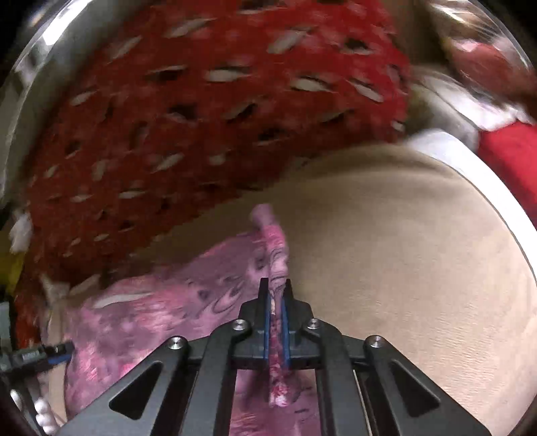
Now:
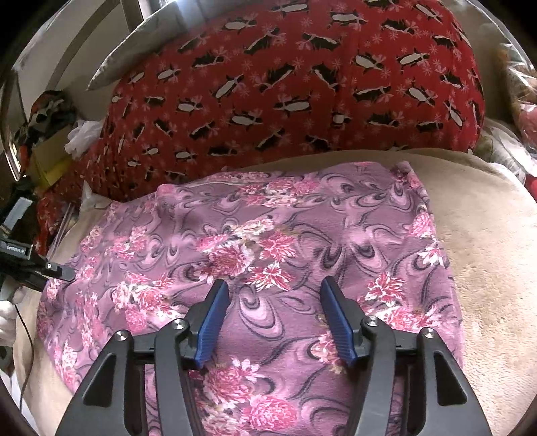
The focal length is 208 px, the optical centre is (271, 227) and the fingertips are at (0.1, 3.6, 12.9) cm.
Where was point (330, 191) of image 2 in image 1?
[191, 302]
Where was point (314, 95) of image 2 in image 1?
[181, 142]
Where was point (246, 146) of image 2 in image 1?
[146, 216]
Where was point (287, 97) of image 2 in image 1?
[157, 156]
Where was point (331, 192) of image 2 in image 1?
[192, 303]
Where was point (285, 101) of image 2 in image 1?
[158, 160]
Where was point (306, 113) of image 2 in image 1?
[183, 163]
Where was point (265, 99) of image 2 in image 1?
[138, 166]
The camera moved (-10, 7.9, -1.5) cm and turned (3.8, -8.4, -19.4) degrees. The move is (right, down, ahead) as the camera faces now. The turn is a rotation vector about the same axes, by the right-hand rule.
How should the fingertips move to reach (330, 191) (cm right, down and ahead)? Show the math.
Match in image 1: (191, 302)
Lens distortion: too large to triangulate
Estimated depth: about 16.2 cm
Right of the camera: about 4.8 cm
Down from the camera: about -2.9 cm
Offset = (right, down, depth) - fingertips = (4.8, -2.9, 16.2) - (0.1, 3.6, 12.9) = (4.7, -6.5, 3.3) cm
Would closing now pinch that exact spot? no
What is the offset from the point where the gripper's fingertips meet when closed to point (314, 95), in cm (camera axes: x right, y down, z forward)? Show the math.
Match in image 1: (181, 142)
Lens distortion: too large to triangulate
Estimated depth: about 25.3 cm
Right of the camera: about 6.2 cm
Down from the camera: about -19.2 cm
Offset = (right, down, depth) - fingertips = (6.2, -19.2, 25.3) - (0.1, 3.6, 12.9) = (6.1, -22.8, 12.4) cm
Would closing now pinch that exact spot? no
